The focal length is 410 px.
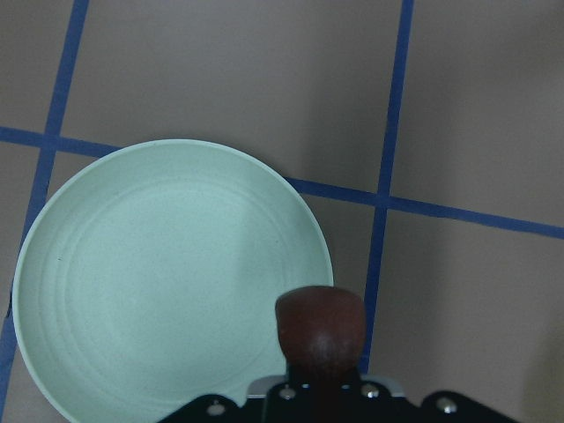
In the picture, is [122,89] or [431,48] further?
[431,48]

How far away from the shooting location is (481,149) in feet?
1.085

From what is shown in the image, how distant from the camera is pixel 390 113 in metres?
0.319

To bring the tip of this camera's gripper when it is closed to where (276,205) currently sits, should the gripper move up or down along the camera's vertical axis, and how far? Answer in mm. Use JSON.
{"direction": "up", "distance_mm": 62}

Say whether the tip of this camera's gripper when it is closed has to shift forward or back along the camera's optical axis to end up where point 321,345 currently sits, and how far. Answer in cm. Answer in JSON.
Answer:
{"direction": "back", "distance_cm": 2.5}

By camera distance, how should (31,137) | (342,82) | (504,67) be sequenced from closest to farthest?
(31,137) → (342,82) → (504,67)

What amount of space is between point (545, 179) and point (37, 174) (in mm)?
389

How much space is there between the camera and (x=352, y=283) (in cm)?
30.5

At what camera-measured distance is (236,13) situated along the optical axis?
0.303m

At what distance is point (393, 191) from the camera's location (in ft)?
1.035

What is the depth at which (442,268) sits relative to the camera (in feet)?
1.045

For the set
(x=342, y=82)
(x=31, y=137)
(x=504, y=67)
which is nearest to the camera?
(x=31, y=137)

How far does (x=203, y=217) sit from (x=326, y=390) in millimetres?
183

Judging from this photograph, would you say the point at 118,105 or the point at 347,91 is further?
the point at 347,91

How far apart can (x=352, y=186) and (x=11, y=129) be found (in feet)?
0.785

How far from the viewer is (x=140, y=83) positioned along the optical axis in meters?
0.287

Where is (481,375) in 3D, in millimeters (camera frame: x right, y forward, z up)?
(154, 319, -130)

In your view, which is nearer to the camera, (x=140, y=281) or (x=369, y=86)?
(x=140, y=281)

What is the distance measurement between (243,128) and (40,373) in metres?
0.204

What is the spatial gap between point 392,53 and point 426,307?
20.1cm

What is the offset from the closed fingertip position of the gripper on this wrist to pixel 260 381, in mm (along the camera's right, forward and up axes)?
(-20, -33, 5)

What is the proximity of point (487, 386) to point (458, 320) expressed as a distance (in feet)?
0.189

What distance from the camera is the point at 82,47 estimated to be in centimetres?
28.2

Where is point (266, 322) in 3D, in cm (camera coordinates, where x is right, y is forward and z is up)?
(-1.4, 29.0, -7.9)

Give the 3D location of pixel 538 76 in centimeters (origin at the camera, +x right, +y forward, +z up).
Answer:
(21.5, 34.4, 11.4)

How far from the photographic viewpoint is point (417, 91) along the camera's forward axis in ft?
1.062

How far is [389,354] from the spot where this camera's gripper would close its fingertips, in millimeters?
169
